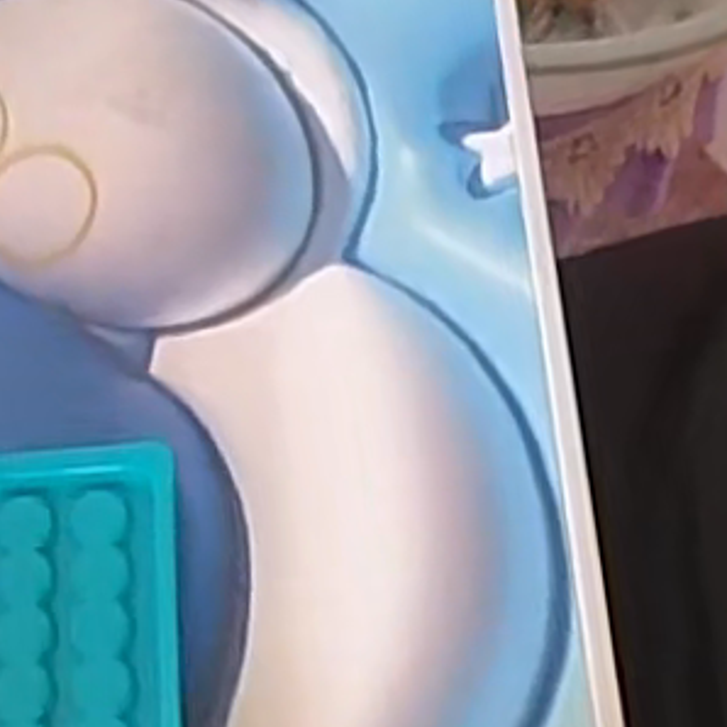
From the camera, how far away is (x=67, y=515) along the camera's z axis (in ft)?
0.97

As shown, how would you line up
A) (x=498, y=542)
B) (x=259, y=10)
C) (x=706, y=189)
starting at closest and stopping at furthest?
1. (x=498, y=542)
2. (x=259, y=10)
3. (x=706, y=189)

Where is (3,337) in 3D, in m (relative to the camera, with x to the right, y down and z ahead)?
(-0.084, -0.006, 0.332)

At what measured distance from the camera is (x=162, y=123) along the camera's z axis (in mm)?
359

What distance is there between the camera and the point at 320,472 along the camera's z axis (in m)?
0.32

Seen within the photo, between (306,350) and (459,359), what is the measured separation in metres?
0.04

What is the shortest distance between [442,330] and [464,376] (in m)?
0.01

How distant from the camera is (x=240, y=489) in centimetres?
32.0

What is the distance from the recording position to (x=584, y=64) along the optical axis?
22.16 inches

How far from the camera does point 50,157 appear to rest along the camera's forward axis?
0.35 metres

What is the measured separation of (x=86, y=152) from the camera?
0.36 metres

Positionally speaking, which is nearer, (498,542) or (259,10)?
(498,542)

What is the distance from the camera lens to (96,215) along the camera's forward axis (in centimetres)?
34.7

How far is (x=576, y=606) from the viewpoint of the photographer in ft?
1.03

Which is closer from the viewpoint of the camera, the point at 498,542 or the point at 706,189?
the point at 498,542

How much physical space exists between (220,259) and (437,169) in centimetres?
5.8

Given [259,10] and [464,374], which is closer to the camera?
[464,374]

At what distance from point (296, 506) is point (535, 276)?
3.10 inches

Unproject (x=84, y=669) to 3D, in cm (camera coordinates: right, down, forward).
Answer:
(-5.5, 6.0, 28.3)

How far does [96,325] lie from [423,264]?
0.08 meters

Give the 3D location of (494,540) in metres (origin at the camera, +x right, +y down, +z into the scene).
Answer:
(0.028, 0.038, 0.318)

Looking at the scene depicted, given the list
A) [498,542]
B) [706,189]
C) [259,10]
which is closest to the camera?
[498,542]

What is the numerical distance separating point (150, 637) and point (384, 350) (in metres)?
0.09
